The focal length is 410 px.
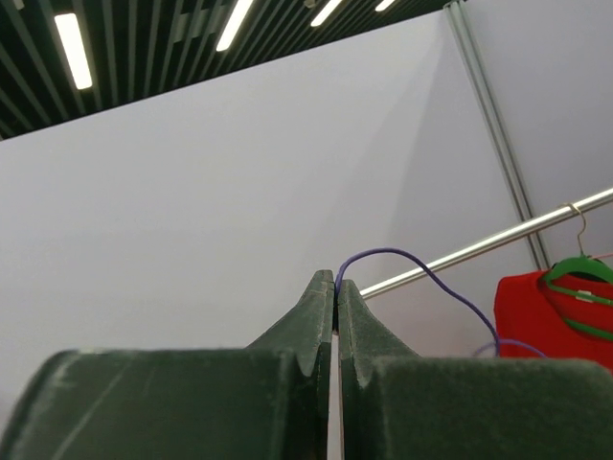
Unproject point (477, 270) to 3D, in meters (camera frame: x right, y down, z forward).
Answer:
(0.393, 0.094, 0.921)

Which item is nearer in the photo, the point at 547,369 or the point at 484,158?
the point at 547,369

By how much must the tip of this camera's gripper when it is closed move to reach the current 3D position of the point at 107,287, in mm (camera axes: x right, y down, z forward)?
(-311, 68, 499)

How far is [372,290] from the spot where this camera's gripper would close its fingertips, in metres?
0.458

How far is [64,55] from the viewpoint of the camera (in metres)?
2.685

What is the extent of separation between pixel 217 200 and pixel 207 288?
14.8cm

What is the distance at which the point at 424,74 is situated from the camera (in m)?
0.872

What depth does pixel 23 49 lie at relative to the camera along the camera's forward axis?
257.7 centimetres

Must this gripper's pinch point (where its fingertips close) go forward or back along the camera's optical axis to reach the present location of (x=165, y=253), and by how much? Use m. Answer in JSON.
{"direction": "forward", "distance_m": 0.529}

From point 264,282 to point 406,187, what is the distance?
0.352 meters

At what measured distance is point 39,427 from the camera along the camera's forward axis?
32 mm

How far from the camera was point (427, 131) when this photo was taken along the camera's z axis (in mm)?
872

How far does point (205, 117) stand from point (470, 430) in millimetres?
729

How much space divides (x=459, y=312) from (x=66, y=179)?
78.3cm

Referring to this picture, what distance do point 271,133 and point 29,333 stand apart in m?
0.479

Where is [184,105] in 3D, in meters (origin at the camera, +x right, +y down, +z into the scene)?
(-0.199, -0.203, 0.696)

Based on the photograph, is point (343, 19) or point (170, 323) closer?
point (170, 323)

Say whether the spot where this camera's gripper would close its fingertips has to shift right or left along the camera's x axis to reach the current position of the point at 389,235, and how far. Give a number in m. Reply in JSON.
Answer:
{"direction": "right", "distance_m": 0.157}

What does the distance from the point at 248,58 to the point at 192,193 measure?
3718 millimetres

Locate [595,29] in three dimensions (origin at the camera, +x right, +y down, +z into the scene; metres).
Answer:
(0.506, -0.353, 0.683)

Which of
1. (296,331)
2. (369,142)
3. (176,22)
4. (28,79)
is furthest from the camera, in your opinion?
(176,22)

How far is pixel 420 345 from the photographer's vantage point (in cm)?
85.1

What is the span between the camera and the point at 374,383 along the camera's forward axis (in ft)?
0.128

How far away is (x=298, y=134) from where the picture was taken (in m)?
0.764

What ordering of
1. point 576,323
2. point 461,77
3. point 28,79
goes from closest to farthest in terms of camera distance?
point 576,323
point 461,77
point 28,79

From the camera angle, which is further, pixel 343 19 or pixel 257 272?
pixel 343 19

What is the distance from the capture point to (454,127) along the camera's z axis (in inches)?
35.44
